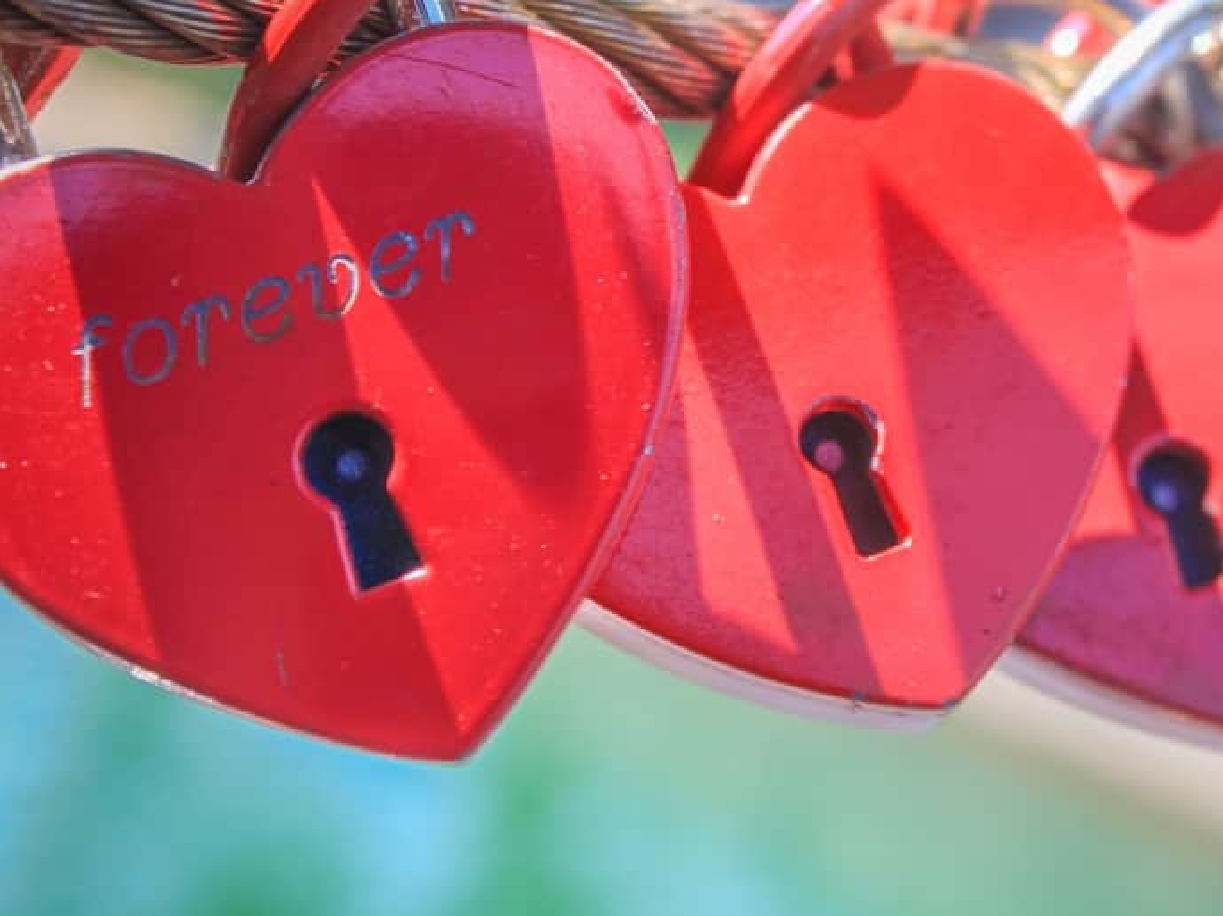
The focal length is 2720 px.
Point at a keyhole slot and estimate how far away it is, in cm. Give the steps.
Position in the image: (361, 497)
Edges: (334, 416), (391, 581)
Apparent span = √((391 − 334)² + (581 − 416)²) = 175 px
True span ≈ 1.3 cm
Depth = focal length × true span / apparent span = 2720 × 1.3 / 175 = 20.2 cm
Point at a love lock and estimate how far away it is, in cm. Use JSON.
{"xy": [875, 368], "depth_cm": 22.2}
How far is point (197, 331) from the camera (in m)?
0.20
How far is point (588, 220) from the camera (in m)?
0.20
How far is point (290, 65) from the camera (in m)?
0.20
